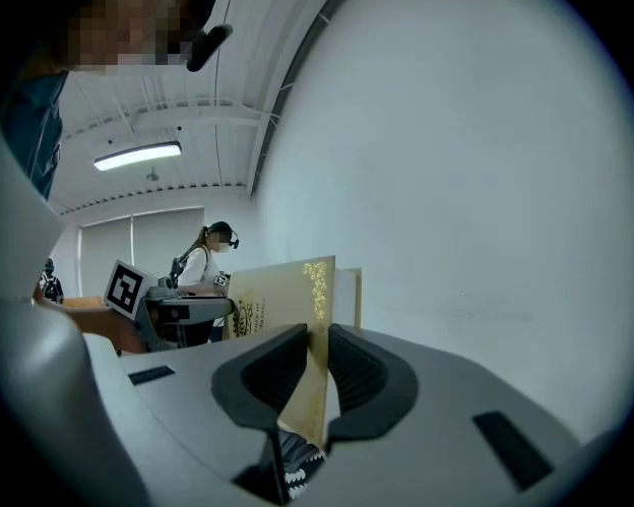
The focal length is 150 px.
Can you tell if the surface at [202, 211] is more than 7 m away from the camera? Reply YES or NO.
Answer: NO
The surface at [237, 157] — depth? Reply in plain English.
Answer: I'd estimate 1.83 m.
camera to the surface at [192, 202] distance pls
Reply in plain English.
Answer: It's roughly 2.51 m from the lens.
